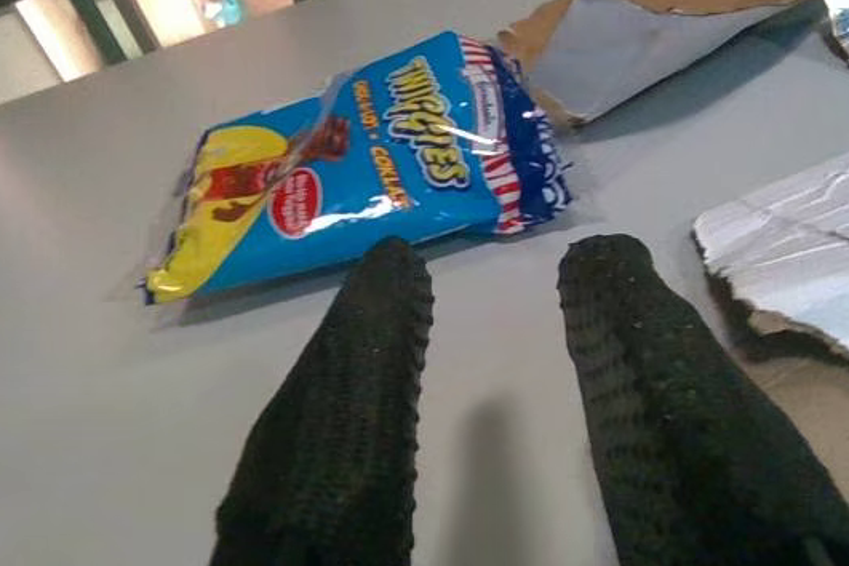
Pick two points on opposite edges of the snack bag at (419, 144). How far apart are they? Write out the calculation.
True span ~ 13.6 cm
Endpoints: (187, 190), (546, 120)
Span in pixels = sqrt((546 - 187)**2 + (190 - 120)**2) = 366 px
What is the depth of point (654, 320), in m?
0.071
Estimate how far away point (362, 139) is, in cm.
22.2
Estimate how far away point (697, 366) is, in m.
0.065
